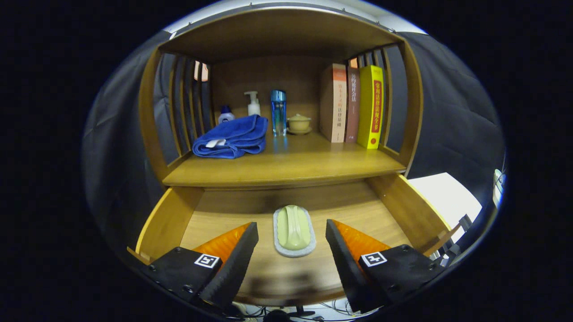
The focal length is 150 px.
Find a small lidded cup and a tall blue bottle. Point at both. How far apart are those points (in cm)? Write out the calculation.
Small lidded cup: at (299, 123), depth ≈ 46.1 cm
Tall blue bottle: at (278, 112), depth ≈ 46.6 cm
Offset in the image plane ≈ 8.8 cm
Depth offset = 46.6 − 46.1 = 0.5 cm
Total distance = √(offset in the image plane² + depth offset²) = √(8.8² + 0.5²) = 8.8 cm
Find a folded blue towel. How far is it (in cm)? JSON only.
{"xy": [233, 136], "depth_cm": 32.1}
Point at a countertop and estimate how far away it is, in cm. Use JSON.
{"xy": [286, 167], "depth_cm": 27.3}
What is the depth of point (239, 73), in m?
0.413
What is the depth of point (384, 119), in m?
0.308
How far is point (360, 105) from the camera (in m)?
0.353
